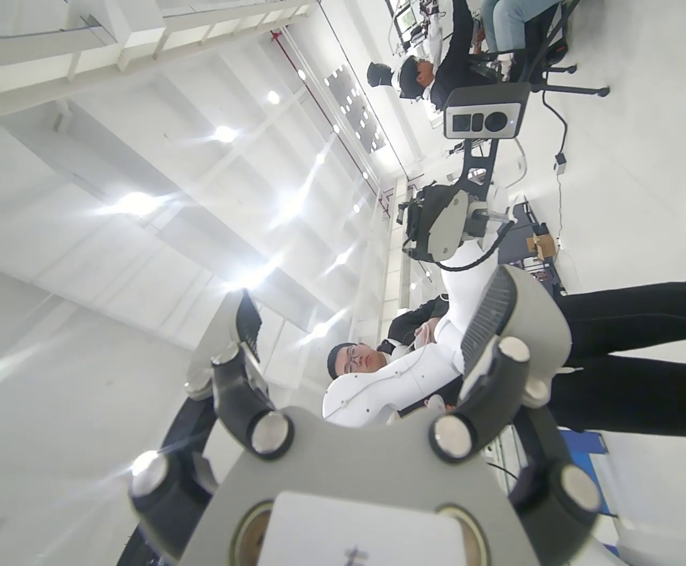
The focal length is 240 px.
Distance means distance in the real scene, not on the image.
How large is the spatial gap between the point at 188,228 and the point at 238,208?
0.886m

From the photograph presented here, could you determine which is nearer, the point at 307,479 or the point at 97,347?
the point at 307,479

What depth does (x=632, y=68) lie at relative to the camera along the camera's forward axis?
1.246 m

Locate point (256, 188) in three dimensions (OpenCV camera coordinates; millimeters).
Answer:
(-2189, -1548, 4859)

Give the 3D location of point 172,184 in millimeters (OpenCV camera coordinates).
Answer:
(-3056, -1291, 3823)

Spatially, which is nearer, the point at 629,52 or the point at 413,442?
the point at 413,442

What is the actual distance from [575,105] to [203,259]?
5.092 metres

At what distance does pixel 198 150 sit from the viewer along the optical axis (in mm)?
4127

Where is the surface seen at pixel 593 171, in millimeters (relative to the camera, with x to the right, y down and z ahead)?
(1937, -788, 2016)

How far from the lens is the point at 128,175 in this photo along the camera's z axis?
3.590 metres

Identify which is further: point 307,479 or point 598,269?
point 598,269

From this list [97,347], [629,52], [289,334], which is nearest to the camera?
[629,52]

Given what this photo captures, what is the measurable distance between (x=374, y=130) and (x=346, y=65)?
162.7cm

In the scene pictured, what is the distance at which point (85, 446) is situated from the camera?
9.281 feet

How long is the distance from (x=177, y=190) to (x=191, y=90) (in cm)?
185.5

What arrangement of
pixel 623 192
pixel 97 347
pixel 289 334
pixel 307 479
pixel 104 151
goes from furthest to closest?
pixel 289 334, pixel 104 151, pixel 97 347, pixel 623 192, pixel 307 479

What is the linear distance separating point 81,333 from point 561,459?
4.684 metres

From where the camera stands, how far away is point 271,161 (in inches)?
204.58

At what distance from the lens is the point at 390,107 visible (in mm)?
6397

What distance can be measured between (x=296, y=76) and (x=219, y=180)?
3.936m

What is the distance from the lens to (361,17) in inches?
208.63

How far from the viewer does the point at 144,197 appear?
3650 millimetres

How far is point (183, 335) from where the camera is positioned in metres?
3.701
